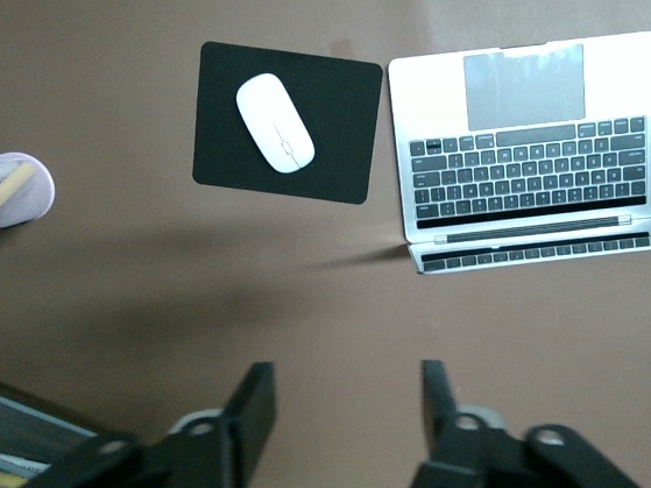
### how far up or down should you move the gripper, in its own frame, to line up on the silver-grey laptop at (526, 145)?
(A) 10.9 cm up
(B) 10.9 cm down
(A)

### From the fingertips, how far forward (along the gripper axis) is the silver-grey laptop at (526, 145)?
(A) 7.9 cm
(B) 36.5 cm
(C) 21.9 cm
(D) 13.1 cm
(B)

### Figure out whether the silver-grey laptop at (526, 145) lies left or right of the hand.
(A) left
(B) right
(B)

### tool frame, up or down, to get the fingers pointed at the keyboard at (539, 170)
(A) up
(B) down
(A)

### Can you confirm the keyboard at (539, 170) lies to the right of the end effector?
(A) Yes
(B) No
(A)

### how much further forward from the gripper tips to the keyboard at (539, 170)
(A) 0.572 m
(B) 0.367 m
(B)

